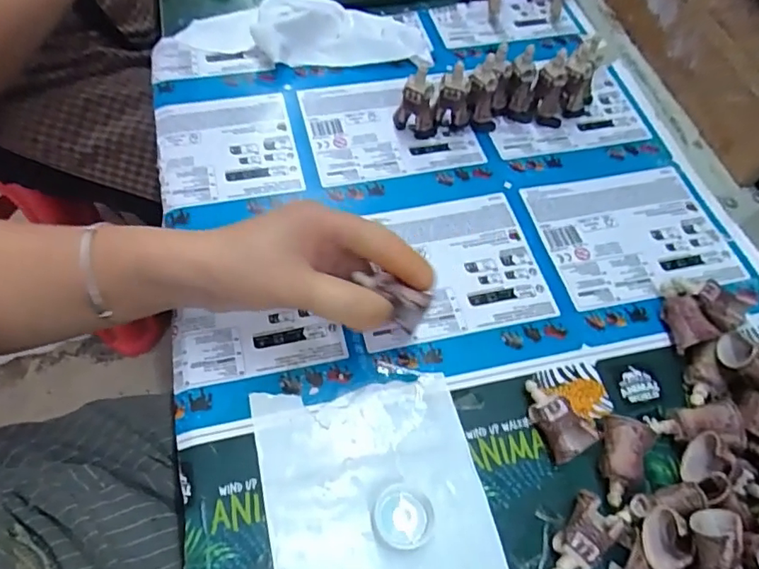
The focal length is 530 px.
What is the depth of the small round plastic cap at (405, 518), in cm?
28.9
